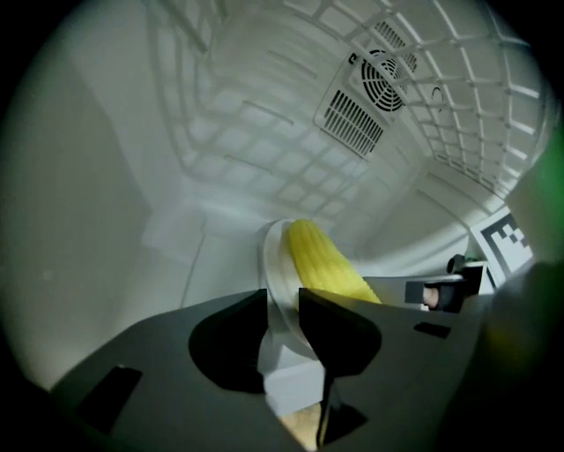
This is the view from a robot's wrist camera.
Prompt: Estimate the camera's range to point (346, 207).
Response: 208 millimetres.

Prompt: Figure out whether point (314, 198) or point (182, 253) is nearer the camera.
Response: Point (182, 253).

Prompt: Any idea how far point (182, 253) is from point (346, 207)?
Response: 231 millimetres.

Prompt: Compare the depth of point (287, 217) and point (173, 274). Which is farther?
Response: Point (287, 217).

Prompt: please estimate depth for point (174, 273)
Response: 90 millimetres.

